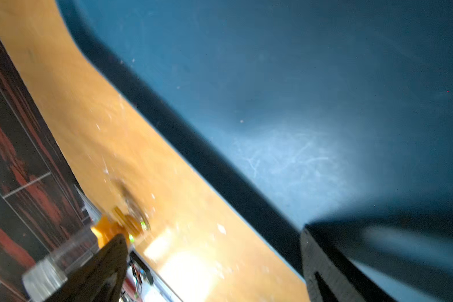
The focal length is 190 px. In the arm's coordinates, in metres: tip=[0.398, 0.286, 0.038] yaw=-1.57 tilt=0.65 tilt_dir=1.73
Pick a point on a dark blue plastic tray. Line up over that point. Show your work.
Dark blue plastic tray: at (305, 75)
Spot straight below the gripper: (240, 205)
Error right in the picture ≈ 0.017 m
Error up in the picture ≈ 0.075 m
Picture right, in the arm's axes = (cos(yaw), sin(yaw)) = (cos(-1.57), sin(-1.57)) = (0.001, -1.000)
Picture up, in the arm's axes = (-sin(yaw), cos(yaw)) = (1.000, 0.001)
Move = error right × picture right + error up × picture up = 0.017 × (0.001, -1.000) + 0.075 × (1.000, 0.001) = (0.075, -0.017) m
New position = tip + move = (0.398, 0.286) + (0.075, -0.017) = (0.473, 0.269) m
Length of the move = √(0.075² + (-0.017)²) = 0.077 m
Lined up before moving (within 0.02 m)? 0.077 ≥ 0.02, so no
